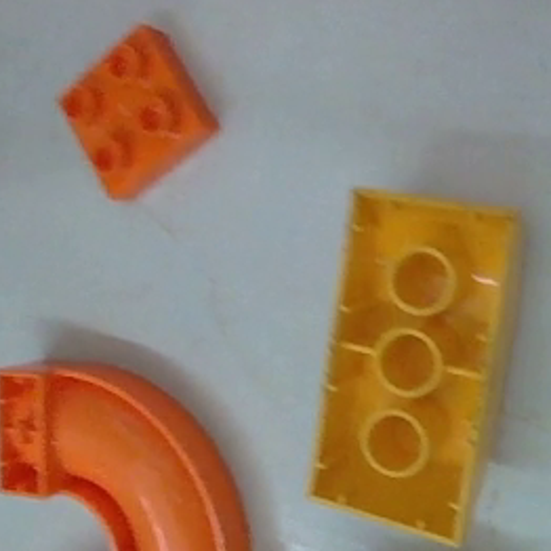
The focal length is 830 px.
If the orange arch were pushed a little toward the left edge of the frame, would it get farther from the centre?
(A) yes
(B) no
A
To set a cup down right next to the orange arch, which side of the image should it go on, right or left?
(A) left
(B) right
A
